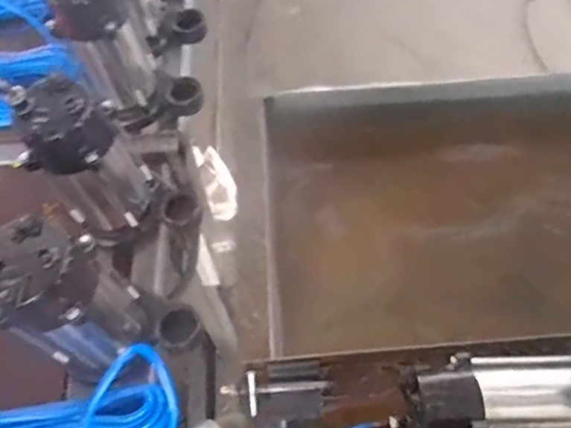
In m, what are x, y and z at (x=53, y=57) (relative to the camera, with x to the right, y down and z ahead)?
(-0.354, -0.240, 0.880)

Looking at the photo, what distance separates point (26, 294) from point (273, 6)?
1796mm

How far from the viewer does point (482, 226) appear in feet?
3.159

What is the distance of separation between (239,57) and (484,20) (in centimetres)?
90.4

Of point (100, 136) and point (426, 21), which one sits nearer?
point (100, 136)

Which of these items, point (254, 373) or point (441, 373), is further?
point (254, 373)

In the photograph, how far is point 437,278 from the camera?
99.0 centimetres

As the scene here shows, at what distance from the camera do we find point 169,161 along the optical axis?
86.6 cm

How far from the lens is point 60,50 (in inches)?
34.55

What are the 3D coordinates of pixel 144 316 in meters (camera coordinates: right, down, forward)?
(-0.167, 0.122, 0.687)

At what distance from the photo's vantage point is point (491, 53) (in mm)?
2033

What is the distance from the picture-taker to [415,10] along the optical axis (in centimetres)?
204.3

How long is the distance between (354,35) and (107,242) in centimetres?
159.0

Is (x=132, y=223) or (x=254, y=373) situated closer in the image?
(x=254, y=373)

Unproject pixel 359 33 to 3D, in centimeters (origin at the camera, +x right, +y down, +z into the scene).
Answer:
(27.4, -67.0, 208.8)

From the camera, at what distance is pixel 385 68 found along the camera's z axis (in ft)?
6.913

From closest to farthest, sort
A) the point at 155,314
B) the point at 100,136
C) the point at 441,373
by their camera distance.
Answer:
the point at 441,373, the point at 100,136, the point at 155,314

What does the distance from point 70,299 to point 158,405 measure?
17.9 cm

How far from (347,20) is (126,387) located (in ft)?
5.761

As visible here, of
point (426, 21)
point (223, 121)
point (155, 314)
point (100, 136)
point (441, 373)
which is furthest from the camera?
point (426, 21)

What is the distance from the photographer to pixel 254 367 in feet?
2.097

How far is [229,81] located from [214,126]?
0.833 feet

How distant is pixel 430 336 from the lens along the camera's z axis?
0.931 m
